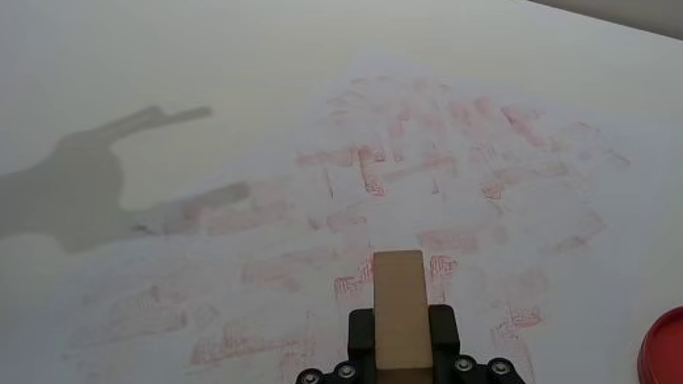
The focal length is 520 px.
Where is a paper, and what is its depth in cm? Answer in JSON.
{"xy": [157, 363], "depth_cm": 18.1}
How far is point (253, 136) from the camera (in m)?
0.29
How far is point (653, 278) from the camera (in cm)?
22.2
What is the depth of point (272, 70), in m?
0.35
